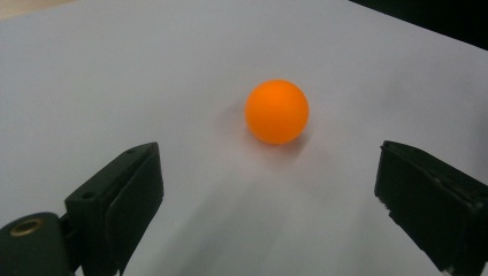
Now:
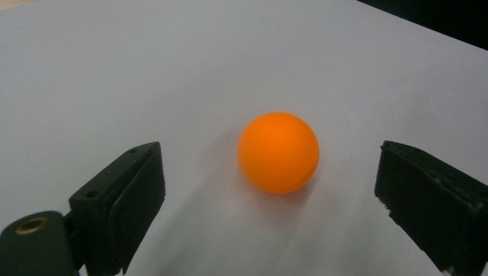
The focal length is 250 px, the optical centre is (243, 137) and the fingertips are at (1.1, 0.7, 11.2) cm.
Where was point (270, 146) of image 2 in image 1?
[270, 104]
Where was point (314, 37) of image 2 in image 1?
[308, 30]
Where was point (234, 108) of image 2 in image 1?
[239, 86]
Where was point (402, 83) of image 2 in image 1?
[384, 67]
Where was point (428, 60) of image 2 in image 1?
[410, 49]
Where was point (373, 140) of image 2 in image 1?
[356, 110]
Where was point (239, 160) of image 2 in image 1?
[247, 119]
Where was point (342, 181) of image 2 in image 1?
[330, 139]
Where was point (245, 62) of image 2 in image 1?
[247, 50]
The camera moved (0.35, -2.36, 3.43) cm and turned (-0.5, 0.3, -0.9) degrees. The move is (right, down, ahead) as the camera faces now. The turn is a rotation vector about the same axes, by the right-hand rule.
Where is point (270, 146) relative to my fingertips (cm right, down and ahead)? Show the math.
In image 1: (270, 104)
Lens distortion: small
Corrected for the turn = (270, 104) rotated by (0.5, -0.3, 0.9) degrees = (269, 102)
Disparity in y = 102 − 146 = -44 px
Pixels from centre = 102 − 137 = -35 px
Depth = (focal length × move down − pixels from centre × move ahead) ÷ disparity = (250 × (-2.36) − (-35) × 3.43) ÷ (-44) = (-590 − (-120.05)) ÷ (-44) = -469.95 ÷ (-44) = 10.7 cm
Right of the camera = (x − centre x) × depth ÷ focal length = (270 − 243) × 10.7 ÷ 250 = 1.2 cm
Down from the camera = (y − centre y) × depth ÷ focal length = (146 − 137) × 10.7 ÷ 250 = 0.4 cm
Offset = (right, down, depth) − fingertips = (1.2, 0.4, 10.7) − (1.1, 0.7, 11.2) = (0.1, -0.3, -0.5) cm
Between the fingers? yes
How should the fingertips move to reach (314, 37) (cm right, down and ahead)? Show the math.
In image 1: (308, 30)
Lens distortion: small
Corrected for the turn = (308, 30) rotated by (0.5, -0.3, 0.9) degrees = (309, 29)
Disparity in y = 29 − 37 = -8 px, too small to triangulate
Depth ≈ 23.6 cm
Right of the camera = (x − centre x) × depth ÷ focal length = (314 − 243) × 23.6 ÷ 250 = 6.7 cm
Down from the camera = (y − centre y) × depth ÷ focal length = (37 − 137) × 23.6 ÷ 250 = -9.4 cm
Offset = (right, down, depth) − fingertips = (6.7, -9.4, 23.6) − (1.1, 0.7, 11.2) = (5.6, -10.1, 12.4) cm
Between the fingers? no
